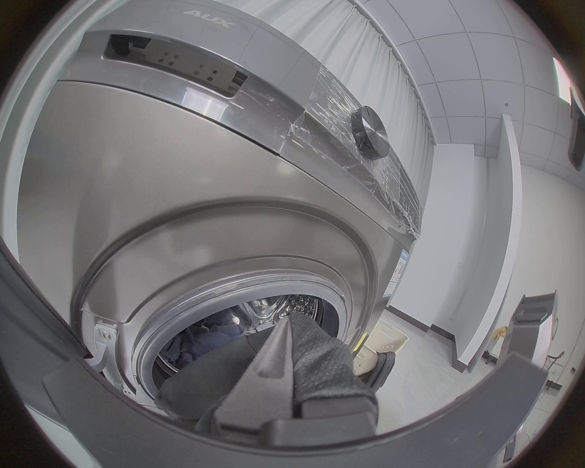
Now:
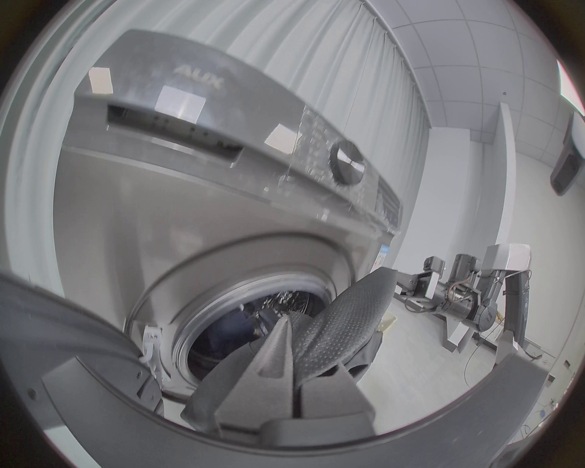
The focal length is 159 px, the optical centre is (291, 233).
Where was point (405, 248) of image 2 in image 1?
[413, 266]
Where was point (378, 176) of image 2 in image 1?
[400, 166]
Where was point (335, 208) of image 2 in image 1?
[357, 185]
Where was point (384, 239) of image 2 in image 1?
[406, 241]
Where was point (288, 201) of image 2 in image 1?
[302, 159]
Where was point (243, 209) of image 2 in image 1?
[239, 157]
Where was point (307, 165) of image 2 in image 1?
[326, 119]
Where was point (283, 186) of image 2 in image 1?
[295, 137]
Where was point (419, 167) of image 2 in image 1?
[426, 183]
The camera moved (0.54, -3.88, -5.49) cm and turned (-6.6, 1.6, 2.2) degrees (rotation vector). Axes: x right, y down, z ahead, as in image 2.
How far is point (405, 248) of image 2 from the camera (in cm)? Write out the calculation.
Match in image 1: (413, 266)
Lens distortion: too large to triangulate
Depth ≈ 210.2 cm
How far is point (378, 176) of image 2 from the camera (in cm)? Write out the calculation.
Match in image 1: (400, 166)
Lens distortion: too large to triangulate
Depth ≈ 26.2 cm
